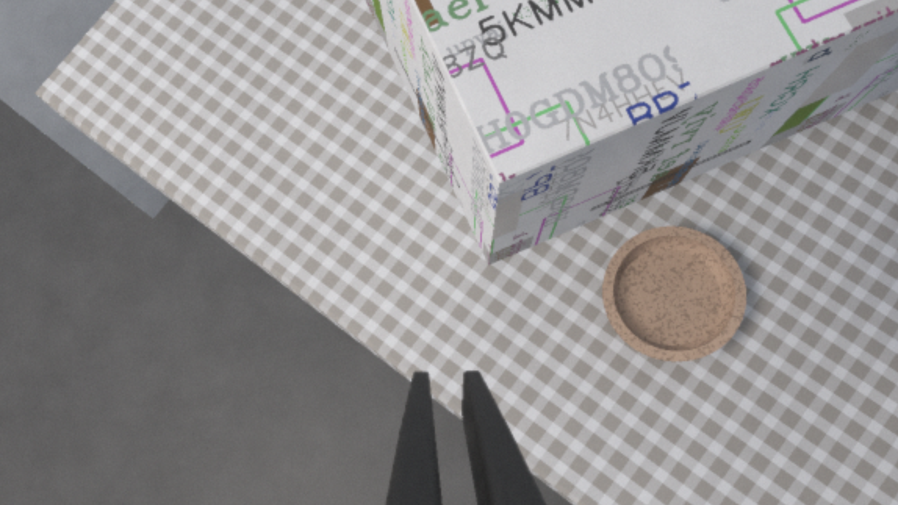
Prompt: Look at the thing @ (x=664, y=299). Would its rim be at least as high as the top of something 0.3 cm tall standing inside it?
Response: Yes

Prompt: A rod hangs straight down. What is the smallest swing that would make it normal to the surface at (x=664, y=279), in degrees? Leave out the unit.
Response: 0

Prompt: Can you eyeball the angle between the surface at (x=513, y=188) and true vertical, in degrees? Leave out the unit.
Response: 0

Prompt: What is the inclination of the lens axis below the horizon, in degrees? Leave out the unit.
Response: 73

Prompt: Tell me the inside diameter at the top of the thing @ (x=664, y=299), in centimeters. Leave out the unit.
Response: 4.8

